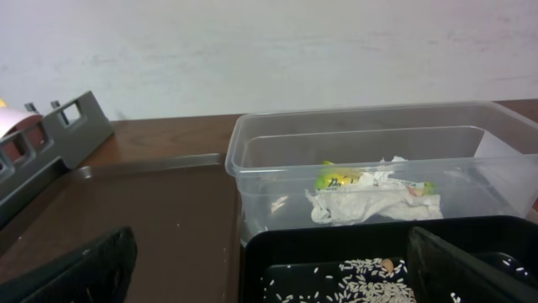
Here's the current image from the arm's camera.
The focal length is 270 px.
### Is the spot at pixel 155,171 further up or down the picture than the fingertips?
Up.

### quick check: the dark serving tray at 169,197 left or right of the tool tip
Left.

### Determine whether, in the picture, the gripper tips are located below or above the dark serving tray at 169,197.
Below.

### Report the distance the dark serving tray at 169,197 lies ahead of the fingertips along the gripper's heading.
24.8 centimeters.

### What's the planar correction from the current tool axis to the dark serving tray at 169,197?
Left: 13.8 centimeters, down: 14.7 centimeters.

